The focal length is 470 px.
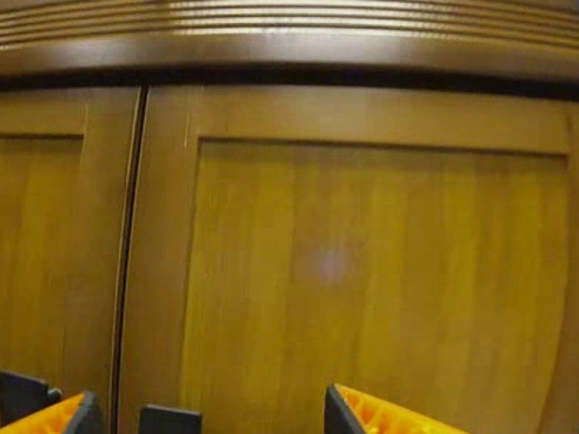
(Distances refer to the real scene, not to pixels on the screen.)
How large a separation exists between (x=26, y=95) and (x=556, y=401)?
15.71 inches

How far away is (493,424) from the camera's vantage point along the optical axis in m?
0.22

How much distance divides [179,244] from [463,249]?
15.3 centimetres

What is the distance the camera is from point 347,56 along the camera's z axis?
0.24 meters

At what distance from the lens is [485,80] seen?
0.807ft

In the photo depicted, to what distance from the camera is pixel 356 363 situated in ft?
0.77

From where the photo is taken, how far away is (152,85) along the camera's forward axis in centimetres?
25.4

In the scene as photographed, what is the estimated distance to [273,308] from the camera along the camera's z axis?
23.8 cm

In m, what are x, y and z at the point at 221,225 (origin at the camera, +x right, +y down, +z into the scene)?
(-0.036, 0.005, 0.243)

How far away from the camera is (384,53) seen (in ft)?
0.79

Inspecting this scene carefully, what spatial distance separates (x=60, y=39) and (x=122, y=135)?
9.1cm

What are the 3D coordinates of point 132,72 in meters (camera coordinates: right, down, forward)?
(-0.092, -0.098, 0.251)

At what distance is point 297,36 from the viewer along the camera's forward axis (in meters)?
0.24

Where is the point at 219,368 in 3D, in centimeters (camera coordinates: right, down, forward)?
(-3.5, 9.4, 23.6)

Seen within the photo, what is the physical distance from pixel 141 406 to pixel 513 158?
263 millimetres

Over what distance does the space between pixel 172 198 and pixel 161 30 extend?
11.6 centimetres

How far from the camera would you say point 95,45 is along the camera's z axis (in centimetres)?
24.6

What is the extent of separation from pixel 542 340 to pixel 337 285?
0.13m
